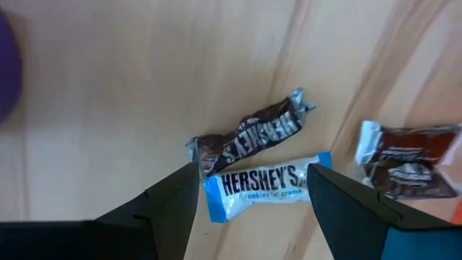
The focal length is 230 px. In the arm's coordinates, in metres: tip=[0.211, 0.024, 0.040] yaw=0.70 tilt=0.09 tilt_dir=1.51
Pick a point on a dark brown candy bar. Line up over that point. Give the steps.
Dark brown candy bar: pixel (275, 123)
Going straight down, the gripper lands at: (247, 149)
Error right in the image ≈ 0.016 m
Error up in the image ≈ 0.016 m
Image right, in the arm's axes = (cos(yaw), sin(yaw)) = (cos(0.70), sin(0.70)) = (0.765, 0.644)
Image up, in the arm's axes = (-sin(yaw), cos(yaw)) = (-0.644, 0.765)
Move = error right · image right + error up · image up = 0.016 · (0.765, 0.644) + 0.016 · (-0.644, 0.765) = (0.002, 0.023) m
Target = tip + move = (0.211, 0.024) + (0.002, 0.023) = (0.213, 0.047) m
Length of the move = √(0.002² + 0.023²) = 0.023 m
Lined up before the move (within 0.02 m)? 0.023 ≥ 0.02, so no
